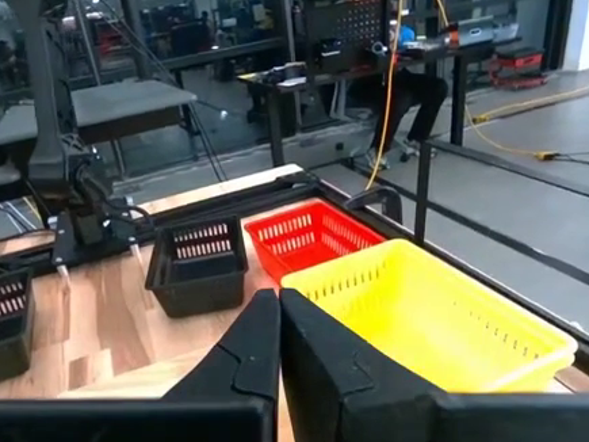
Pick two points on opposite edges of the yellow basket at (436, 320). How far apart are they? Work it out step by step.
Actual span ~ 16.0 cm
Opposite edges: (332, 260), (547, 386)
Span in pixels = sqrt((547 - 332)**2 + (386 - 260)**2) = 249 px
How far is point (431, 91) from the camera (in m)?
2.789
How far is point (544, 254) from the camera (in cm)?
202.6
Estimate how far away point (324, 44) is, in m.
2.342
